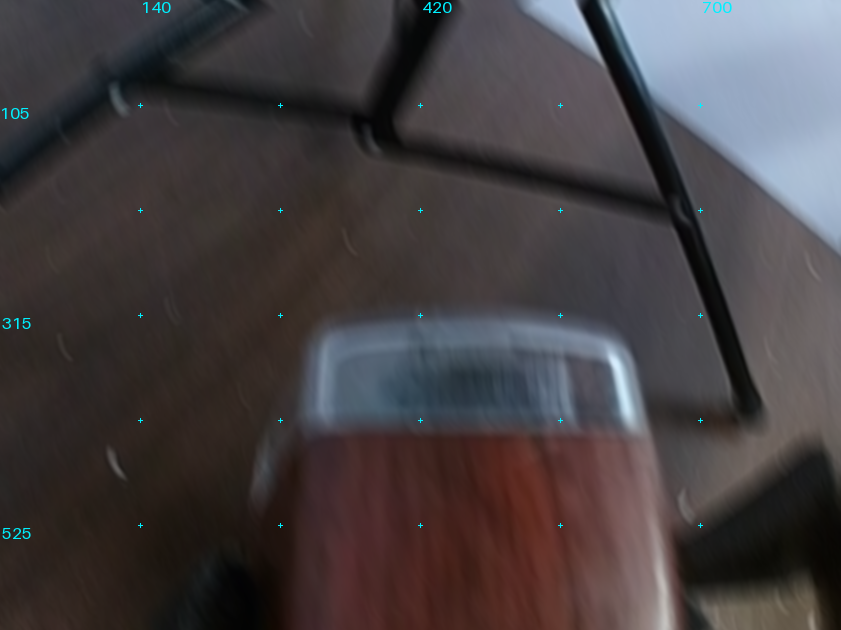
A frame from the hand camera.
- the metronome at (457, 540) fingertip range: 45 mm
